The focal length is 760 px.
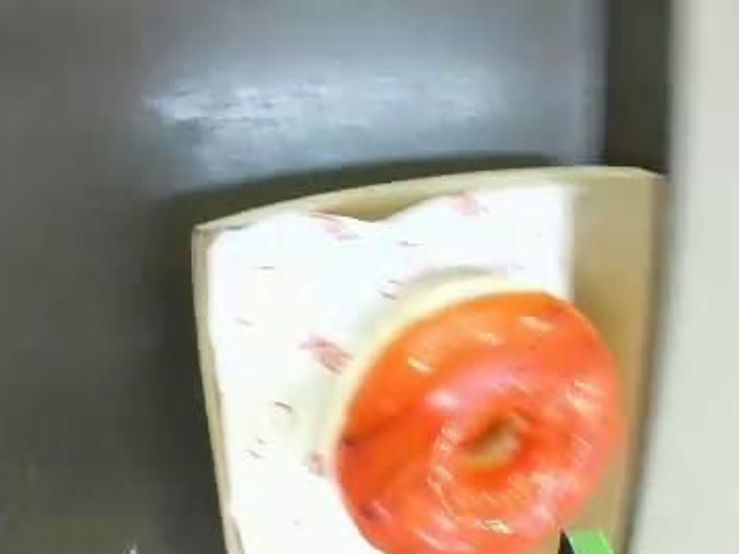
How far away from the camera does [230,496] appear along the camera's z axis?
198 mm

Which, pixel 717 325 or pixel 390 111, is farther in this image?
pixel 717 325

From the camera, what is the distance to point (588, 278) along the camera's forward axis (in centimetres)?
23.3

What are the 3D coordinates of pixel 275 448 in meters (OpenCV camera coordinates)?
(-0.027, 0.050, 0.214)

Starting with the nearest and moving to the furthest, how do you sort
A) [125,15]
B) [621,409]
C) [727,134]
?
[125,15] → [621,409] → [727,134]

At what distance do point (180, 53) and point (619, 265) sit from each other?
0.145 m

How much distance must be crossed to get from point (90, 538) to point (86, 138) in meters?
0.127

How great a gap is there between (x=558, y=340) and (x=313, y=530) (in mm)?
96

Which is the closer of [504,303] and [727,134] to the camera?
[504,303]

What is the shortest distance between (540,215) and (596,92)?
0.155 ft

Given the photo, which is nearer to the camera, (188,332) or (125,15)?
(125,15)

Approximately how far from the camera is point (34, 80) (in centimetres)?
18.5

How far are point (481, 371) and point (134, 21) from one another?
13.5 centimetres

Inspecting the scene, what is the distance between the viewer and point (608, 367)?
22.3 cm

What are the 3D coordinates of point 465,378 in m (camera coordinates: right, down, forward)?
(0.027, 0.028, 0.207)

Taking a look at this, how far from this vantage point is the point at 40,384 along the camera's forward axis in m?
0.206

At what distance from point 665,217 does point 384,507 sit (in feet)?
0.407

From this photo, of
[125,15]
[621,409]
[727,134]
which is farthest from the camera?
[727,134]

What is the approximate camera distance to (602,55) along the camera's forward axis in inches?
9.05

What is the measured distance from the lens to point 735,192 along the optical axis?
26.8 cm

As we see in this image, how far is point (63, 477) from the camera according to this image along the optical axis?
0.215m

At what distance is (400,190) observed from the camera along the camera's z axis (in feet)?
0.645

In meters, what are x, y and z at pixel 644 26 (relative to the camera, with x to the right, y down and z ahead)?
(0.085, -0.079, 0.216)
